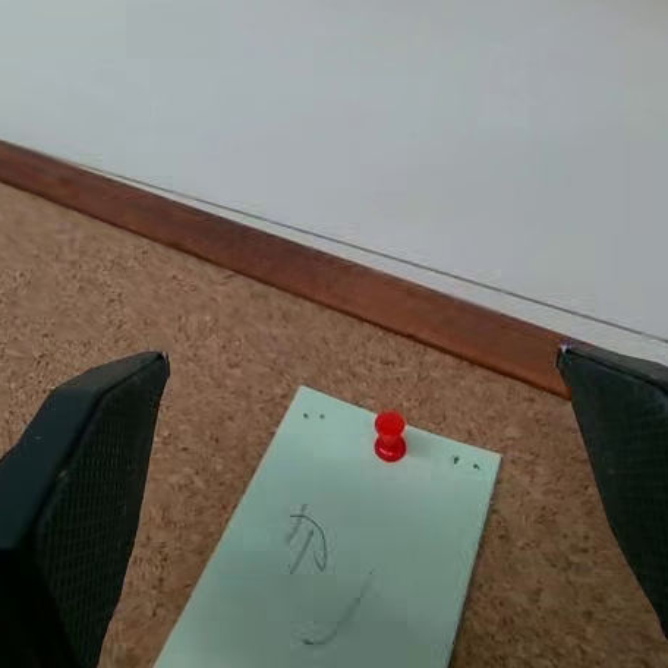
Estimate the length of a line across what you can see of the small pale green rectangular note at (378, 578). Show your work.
Physical size ≈ 5.1 cm
Opposite edges: (227, 526), (463, 608)
Apparent size = √((463 − 227)² + (608 − 526)²) = 250 px
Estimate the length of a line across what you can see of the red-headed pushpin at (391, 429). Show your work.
Physical size ≈ 1.1 cm
Opposite edges: (391, 412), (391, 460)
Apparent size = 460 − 412 = 48 px
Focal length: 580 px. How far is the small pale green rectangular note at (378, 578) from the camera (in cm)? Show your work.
Depth = focal length × physical size / apparent size = 580 × 5.1 / 250 = 11.8 cm
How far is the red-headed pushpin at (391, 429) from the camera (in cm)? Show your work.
Depth = focal length × physical size / apparent size = 580 × 1.1 / 48 = 13.3 cm
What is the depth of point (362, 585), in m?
0.117
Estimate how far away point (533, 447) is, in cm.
13.5
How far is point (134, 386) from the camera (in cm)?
8.6
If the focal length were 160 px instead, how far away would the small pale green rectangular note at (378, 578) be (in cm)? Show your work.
Depth = focal length × physical size / apparent size = 160 × 5.1 / 250 = 3.3 cm
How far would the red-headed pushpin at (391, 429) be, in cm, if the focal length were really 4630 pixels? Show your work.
Depth = focal length × physical size / apparent size = 4630 × 1.1 / 48 = 106.1 cm
